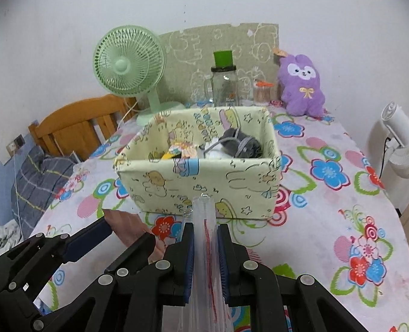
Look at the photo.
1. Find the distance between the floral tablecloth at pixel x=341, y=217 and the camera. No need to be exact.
8 inches
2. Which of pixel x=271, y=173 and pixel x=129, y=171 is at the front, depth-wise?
pixel x=271, y=173
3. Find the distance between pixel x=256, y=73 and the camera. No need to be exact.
22 inches
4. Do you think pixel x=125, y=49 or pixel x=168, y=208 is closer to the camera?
pixel x=168, y=208
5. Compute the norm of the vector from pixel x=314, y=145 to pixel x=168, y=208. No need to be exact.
13 inches
